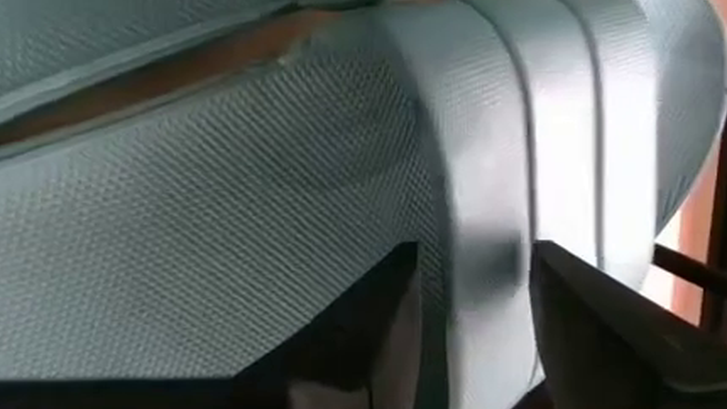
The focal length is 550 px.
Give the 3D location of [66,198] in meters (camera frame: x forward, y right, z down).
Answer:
(0.117, -0.059, -0.001)

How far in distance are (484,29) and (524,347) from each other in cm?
7.3

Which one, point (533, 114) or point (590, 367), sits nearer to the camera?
point (590, 367)

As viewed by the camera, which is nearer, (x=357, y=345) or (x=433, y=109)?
(x=357, y=345)

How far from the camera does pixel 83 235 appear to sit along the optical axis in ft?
0.40

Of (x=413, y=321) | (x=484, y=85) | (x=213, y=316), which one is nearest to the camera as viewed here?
(x=413, y=321)

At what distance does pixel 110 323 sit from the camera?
128 mm

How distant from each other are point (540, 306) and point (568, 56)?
5.9 cm

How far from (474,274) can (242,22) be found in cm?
7.0

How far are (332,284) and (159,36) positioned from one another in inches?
2.44

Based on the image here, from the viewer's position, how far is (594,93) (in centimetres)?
12.4

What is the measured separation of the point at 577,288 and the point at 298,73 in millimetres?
64

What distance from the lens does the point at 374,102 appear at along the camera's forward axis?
11.0cm

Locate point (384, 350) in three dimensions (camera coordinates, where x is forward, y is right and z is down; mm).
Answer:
(66, 3, 17)

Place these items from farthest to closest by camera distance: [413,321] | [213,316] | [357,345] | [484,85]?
[213,316]
[484,85]
[413,321]
[357,345]

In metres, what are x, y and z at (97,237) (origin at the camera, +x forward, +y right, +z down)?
(0.121, -0.055, 0.007)

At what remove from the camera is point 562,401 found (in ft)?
0.28

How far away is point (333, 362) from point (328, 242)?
6.2 cm

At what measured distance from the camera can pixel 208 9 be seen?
109mm

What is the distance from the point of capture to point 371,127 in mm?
113

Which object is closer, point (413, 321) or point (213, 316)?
point (413, 321)

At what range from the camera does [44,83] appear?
0.11 m

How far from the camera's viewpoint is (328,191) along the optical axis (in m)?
0.12
